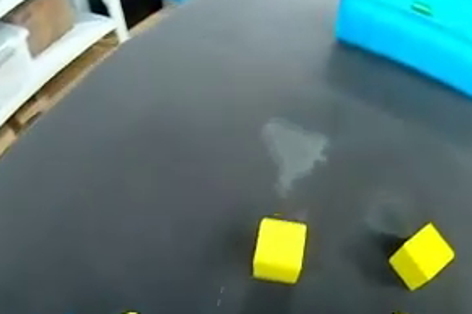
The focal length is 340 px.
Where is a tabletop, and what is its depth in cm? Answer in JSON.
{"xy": [184, 110], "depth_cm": 30.9}
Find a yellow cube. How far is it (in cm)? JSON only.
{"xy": [281, 248], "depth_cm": 21.3}
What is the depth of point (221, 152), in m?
0.285
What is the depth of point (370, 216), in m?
0.258
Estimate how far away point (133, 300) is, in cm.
21.7
